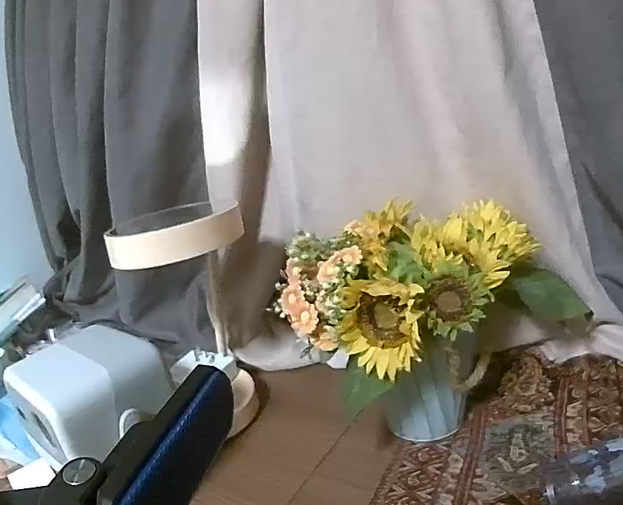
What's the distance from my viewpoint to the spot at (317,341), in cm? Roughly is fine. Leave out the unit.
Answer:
46
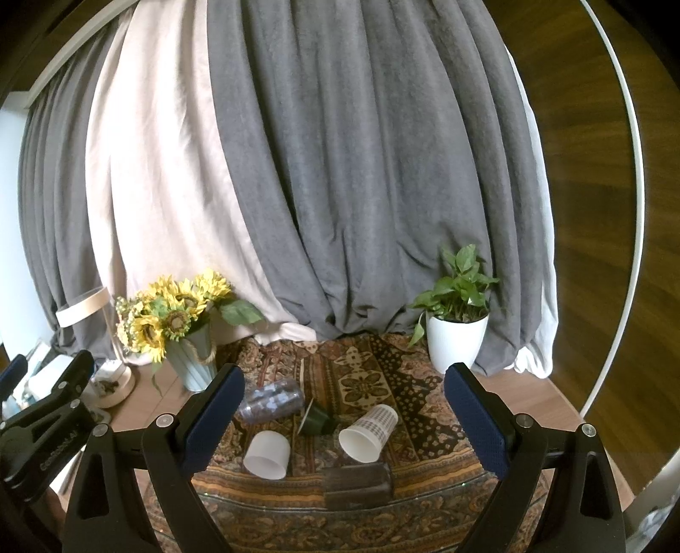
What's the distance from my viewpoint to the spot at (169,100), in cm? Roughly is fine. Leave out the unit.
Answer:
38
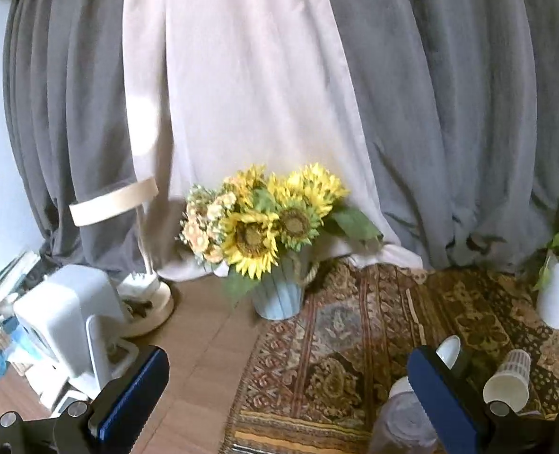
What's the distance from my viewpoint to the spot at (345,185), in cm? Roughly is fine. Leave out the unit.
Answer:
53
